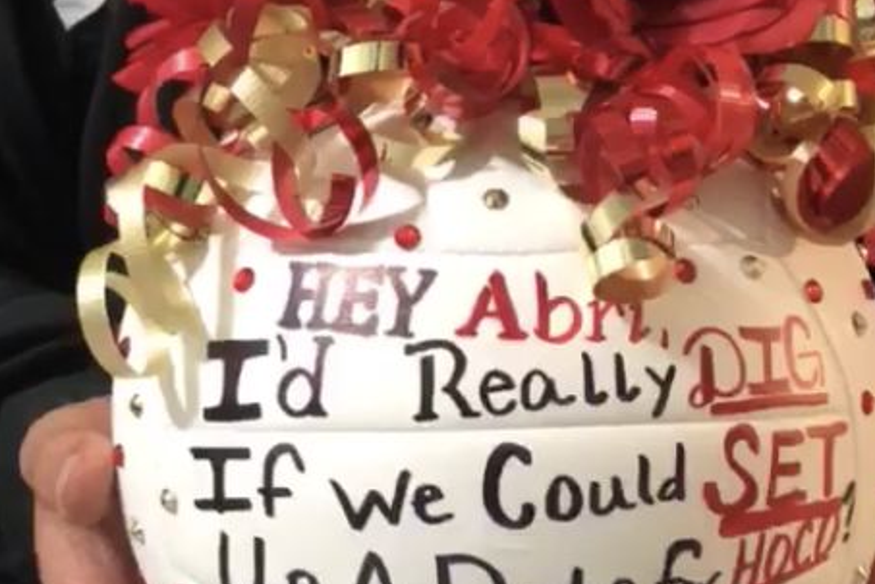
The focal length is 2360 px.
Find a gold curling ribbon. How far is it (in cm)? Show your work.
Position in the image: (140, 277)
Opposite edges: (128, 381), (153, 155)
Span in the image = sqrt((153 - 128)^2 + (381 - 155)^2) = 227 px
Physical span ≈ 6.3 cm
Distance from the camera = focal length * physical span / span in the image = 2360 * 6.3 / 227 = 65.5 cm
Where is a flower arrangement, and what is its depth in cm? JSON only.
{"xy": [522, 12], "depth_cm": 62.7}
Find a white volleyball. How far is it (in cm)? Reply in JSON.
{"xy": [508, 492], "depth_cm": 63.0}
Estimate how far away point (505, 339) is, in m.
0.63
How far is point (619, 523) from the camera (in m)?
0.64
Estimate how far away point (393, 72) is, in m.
0.63
